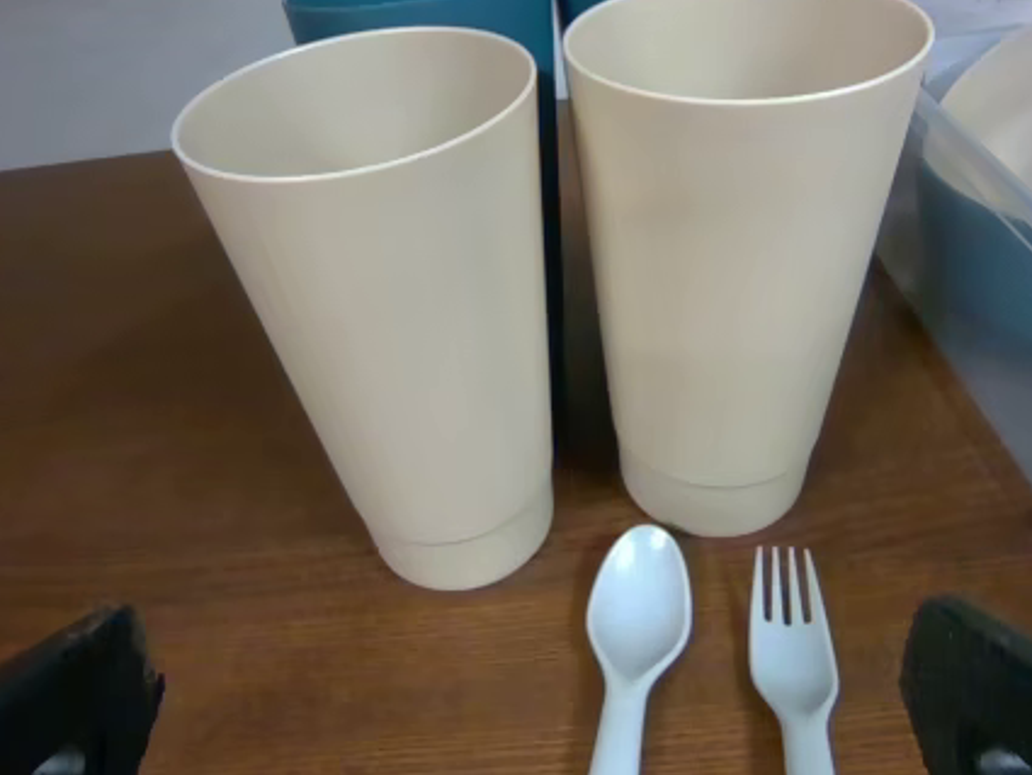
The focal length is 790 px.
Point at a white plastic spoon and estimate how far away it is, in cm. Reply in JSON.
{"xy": [639, 603], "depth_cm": 25.7}
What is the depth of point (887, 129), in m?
0.182
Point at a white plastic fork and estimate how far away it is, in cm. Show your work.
Pixel: (790, 640)
Edges: (751, 672), (836, 672)
Size in the image = 836 - 751 = 85 px
Real size: about 2.5 cm
Depth = focal length * real size / size in the image = 790 * 2.5 / 85 = 23.2 cm
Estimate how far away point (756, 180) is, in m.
0.182
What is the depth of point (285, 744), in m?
0.242
